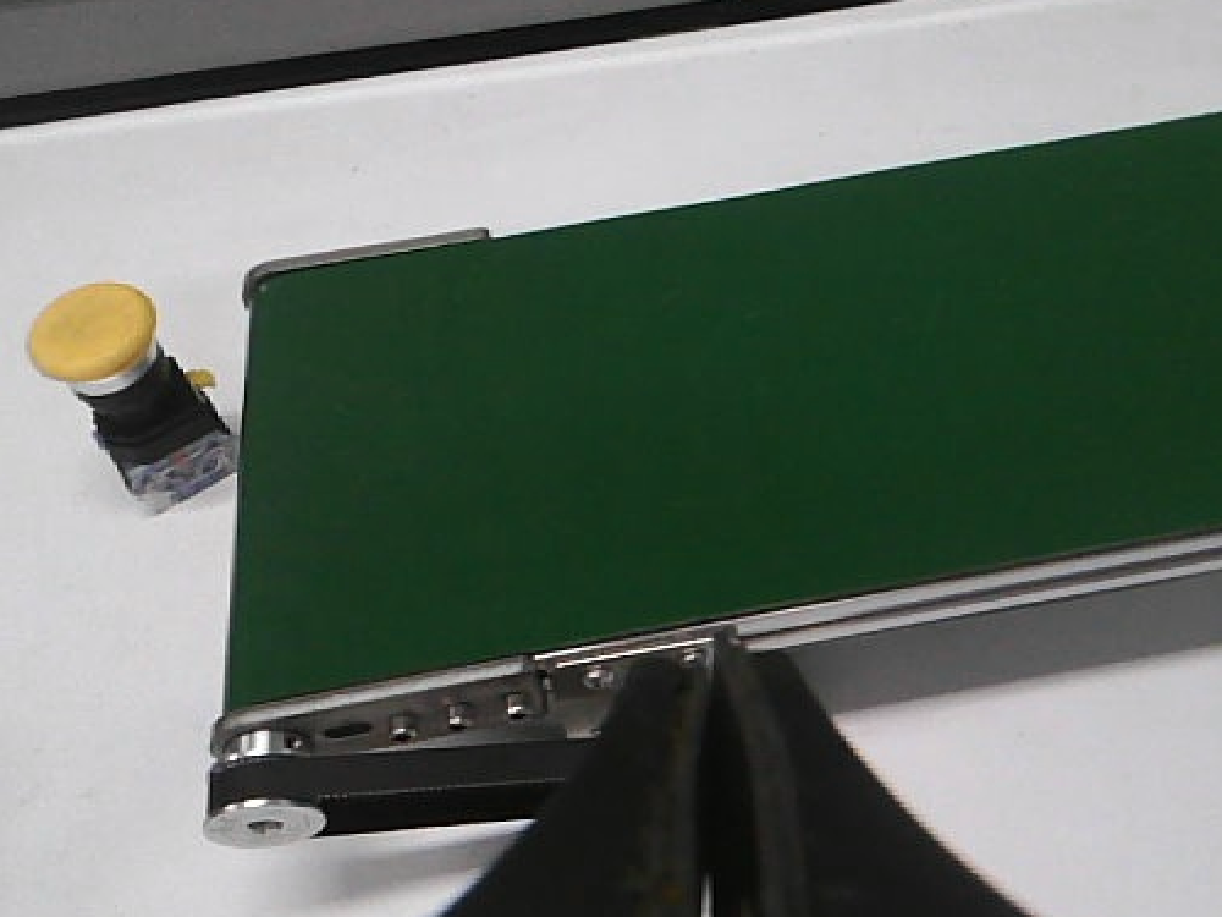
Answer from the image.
The real width of the yellow button near (96,331) is roughly 3.7 cm.
